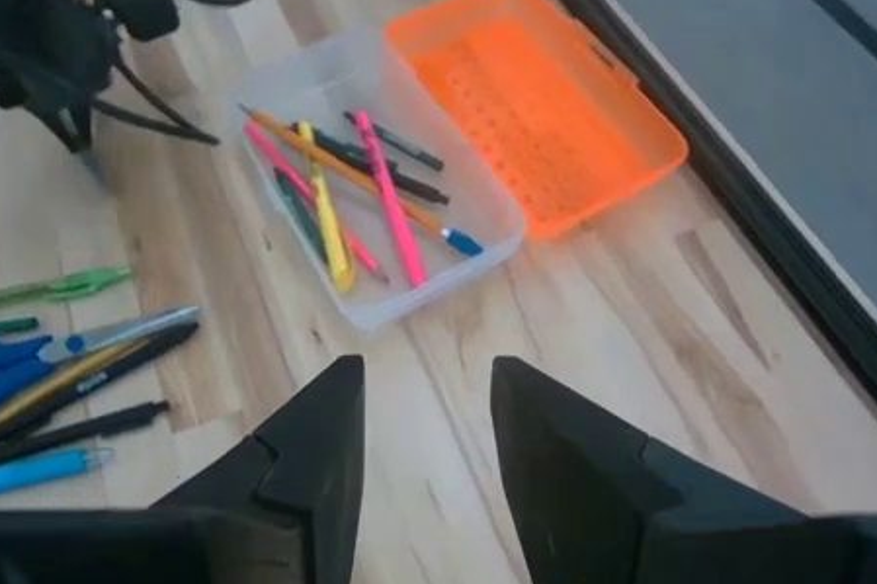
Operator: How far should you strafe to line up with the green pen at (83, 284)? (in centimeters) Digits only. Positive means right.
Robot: -20.1
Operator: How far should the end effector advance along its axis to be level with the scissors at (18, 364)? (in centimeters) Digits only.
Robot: 25.0
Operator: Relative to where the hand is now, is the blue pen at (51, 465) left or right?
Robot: left
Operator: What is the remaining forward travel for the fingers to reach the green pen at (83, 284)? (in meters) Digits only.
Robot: 0.295
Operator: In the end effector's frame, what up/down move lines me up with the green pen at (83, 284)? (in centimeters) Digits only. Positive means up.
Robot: -9.9
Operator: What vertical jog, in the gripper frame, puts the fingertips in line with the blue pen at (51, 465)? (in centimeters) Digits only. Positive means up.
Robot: -17.6
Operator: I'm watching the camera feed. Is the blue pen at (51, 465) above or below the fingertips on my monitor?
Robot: below
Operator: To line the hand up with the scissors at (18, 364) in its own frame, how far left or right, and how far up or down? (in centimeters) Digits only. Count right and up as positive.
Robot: -22.8, -13.5
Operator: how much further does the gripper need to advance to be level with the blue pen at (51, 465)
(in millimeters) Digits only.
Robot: 204
